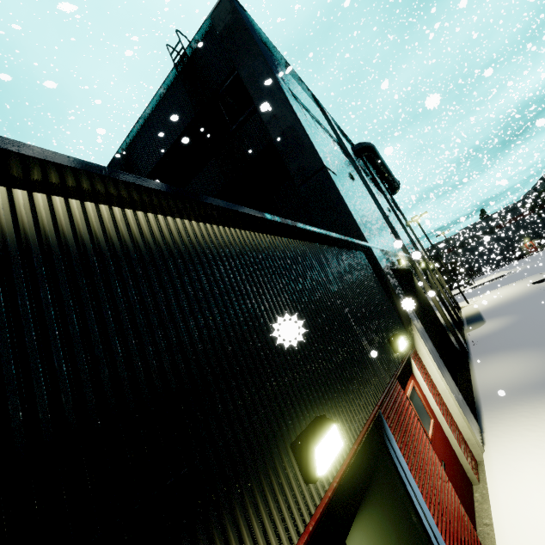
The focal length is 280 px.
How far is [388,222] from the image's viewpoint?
14063 mm

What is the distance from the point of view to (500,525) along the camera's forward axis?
400 cm

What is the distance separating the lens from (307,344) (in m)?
2.88

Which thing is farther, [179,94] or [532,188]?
[532,188]

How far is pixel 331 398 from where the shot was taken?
2738 mm

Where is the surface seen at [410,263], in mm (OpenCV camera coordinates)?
(6780, -442, 13526)

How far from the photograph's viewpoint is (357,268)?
575cm

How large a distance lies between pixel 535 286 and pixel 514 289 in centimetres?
349

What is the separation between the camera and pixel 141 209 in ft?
6.54

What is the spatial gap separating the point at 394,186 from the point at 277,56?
65.3 feet

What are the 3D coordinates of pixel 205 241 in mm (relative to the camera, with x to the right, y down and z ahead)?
(-586, -276, 2422)

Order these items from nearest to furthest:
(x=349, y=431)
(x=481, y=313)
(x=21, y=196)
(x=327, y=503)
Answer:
(x=21, y=196) → (x=327, y=503) → (x=349, y=431) → (x=481, y=313)

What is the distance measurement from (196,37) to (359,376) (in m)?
12.6

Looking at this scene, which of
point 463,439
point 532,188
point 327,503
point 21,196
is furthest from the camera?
point 532,188

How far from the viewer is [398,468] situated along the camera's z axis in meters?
3.27

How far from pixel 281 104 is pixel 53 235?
27.4 feet

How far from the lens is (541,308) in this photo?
14272 millimetres

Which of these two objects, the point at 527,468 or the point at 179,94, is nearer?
the point at 527,468

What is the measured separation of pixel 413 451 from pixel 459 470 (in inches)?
92.1

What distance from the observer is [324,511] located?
1.98 m

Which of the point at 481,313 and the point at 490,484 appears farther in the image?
the point at 481,313

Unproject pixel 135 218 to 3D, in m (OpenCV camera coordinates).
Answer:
(-0.97, -0.38, 1.95)

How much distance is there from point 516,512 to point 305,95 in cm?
1597
